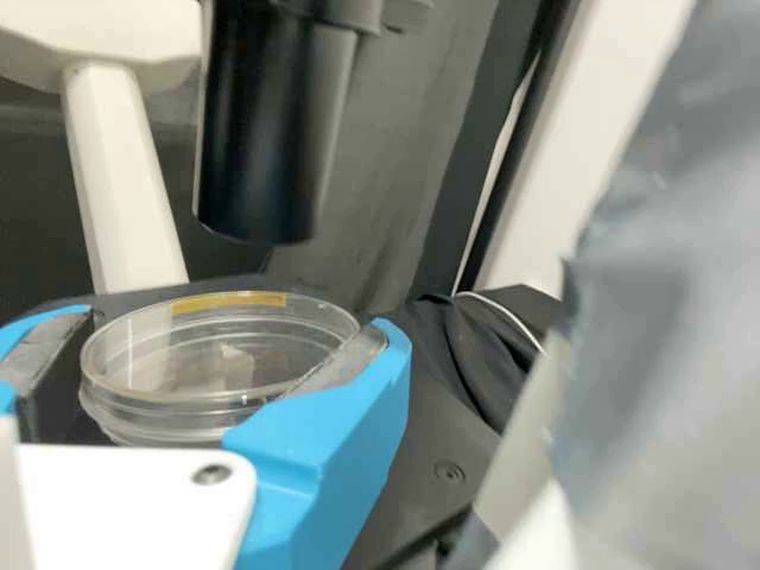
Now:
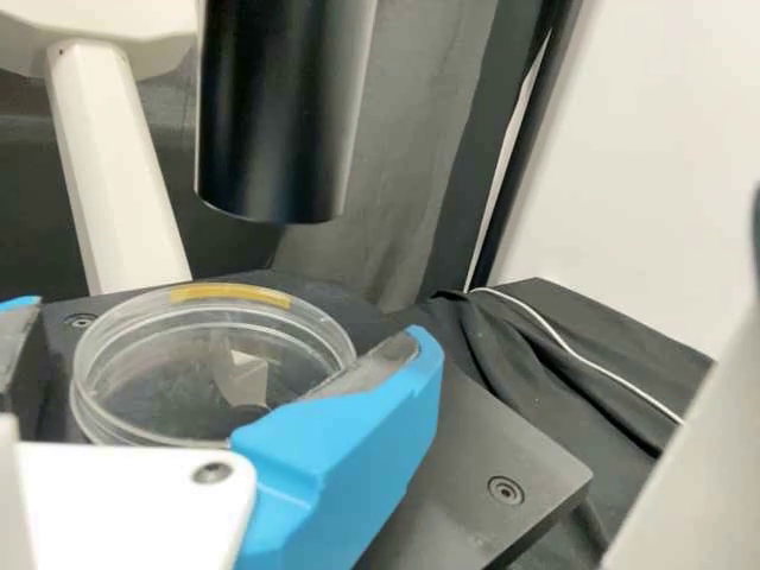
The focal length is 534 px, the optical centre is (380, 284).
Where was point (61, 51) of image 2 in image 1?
[76, 71]
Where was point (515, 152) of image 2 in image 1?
[505, 163]
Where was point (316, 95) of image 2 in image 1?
[294, 140]
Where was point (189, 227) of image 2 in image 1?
[187, 225]
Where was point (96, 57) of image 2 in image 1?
[108, 77]
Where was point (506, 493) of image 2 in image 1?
[451, 475]
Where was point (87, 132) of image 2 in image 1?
[99, 145]
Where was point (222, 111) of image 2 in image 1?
[218, 149]
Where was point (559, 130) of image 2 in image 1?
[548, 143]
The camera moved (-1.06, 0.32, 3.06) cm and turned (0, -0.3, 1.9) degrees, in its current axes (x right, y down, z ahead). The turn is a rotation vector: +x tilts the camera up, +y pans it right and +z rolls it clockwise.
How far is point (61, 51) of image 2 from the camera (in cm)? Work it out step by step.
In image 1: (76, 71)
Lens distortion: small
Corrected for the turn = (76, 71) rotated by (0, 0.3, -1.9) degrees = (73, 82)
Shift in y = 82 - 51 = 31 px
Pixels from centre = 82 - 284 = -202 px
Depth = (focal length × move down - pixels from centre × move ahead) / shift = (534 × 0.32 - (-202) × 3.06) / 31 = (170.88 - (-618.12)) / 31 = 789 / 31 = 25.5 cm
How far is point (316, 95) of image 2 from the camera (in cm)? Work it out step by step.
In image 1: (294, 140)
Lens distortion: small
Corrected for the turn = (294, 140) rotated by (0, 0.3, -1.9) degrees = (292, 143)
Shift in y = 143 - 95 = 48 px
Pixels from centre = 143 - 284 = -141 px
Depth = (focal length × move down - pixels from centre × move ahead) / shift = (534 × 0.32 - (-141) × 3.06) / 48 = (170.88 - (-431.46)) / 48 = 602.34 / 48 = 12.5 cm
